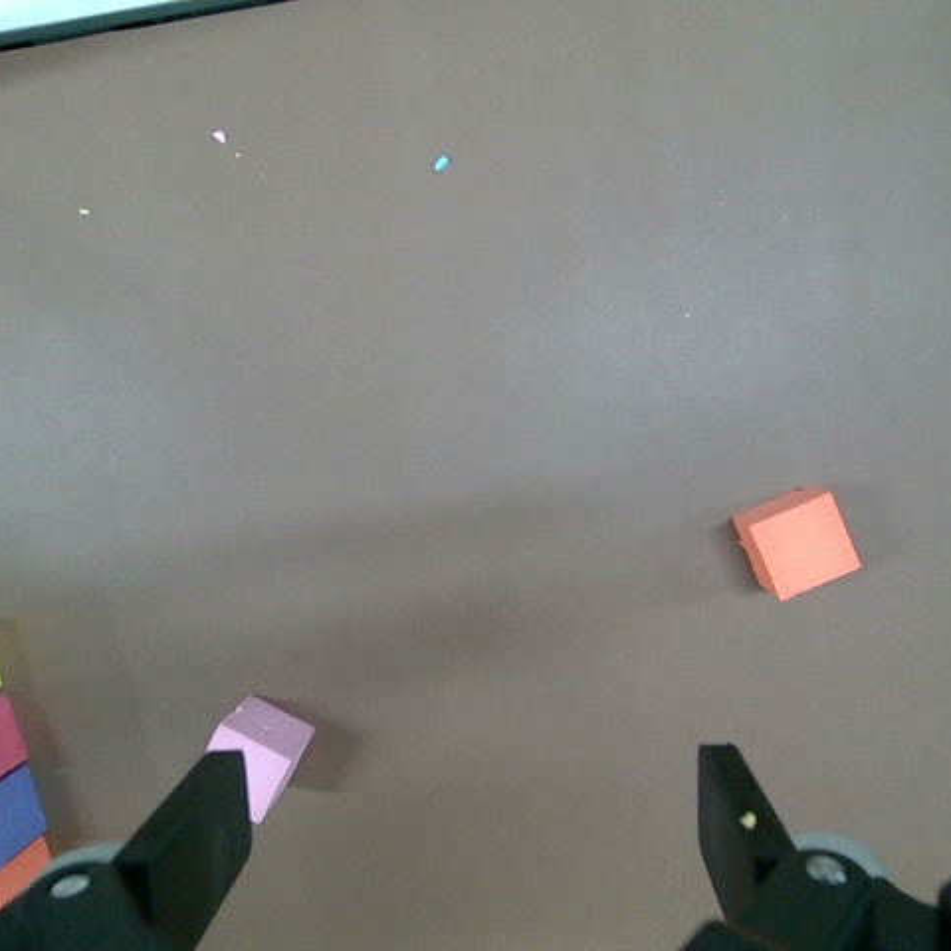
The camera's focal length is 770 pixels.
Operator: Hey, how wide's the orange block seen at (795, 539)?
A: 5.2 inches B: 2.7 inches
Robot: B
